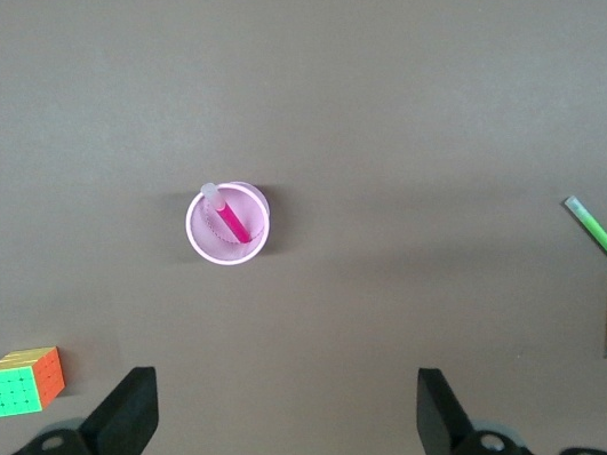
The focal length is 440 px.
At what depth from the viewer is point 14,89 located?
1.805ft

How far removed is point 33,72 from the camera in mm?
548

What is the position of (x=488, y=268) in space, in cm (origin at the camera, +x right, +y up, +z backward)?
(25.6, -5.6, -60.3)

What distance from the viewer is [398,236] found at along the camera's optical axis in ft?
1.94

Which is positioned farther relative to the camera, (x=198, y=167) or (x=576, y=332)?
(x=576, y=332)

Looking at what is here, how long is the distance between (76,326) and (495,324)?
1.887ft

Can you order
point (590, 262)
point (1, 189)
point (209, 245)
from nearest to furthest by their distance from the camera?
point (209, 245) < point (1, 189) < point (590, 262)

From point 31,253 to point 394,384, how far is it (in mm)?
520

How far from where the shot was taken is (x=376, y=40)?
554 millimetres

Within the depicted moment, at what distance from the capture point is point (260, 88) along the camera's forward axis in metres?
0.56

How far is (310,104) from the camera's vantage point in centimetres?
56.4

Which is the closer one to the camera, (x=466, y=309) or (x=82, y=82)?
(x=82, y=82)

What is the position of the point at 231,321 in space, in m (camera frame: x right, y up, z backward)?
(-0.097, -0.128, -0.602)

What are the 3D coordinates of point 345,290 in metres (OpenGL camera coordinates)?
(0.058, -0.086, -0.601)

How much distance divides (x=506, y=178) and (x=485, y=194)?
3.6 centimetres

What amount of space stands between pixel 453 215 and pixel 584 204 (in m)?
0.18

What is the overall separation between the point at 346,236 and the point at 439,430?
1.547 ft

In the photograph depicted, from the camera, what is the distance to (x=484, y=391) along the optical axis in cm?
62.9

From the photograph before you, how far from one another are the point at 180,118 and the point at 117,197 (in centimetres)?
13.0

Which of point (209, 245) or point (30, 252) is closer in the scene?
point (209, 245)

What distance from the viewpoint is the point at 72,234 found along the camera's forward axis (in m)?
0.58

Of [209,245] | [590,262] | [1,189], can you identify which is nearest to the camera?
[209,245]

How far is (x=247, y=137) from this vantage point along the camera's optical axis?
1.861 ft
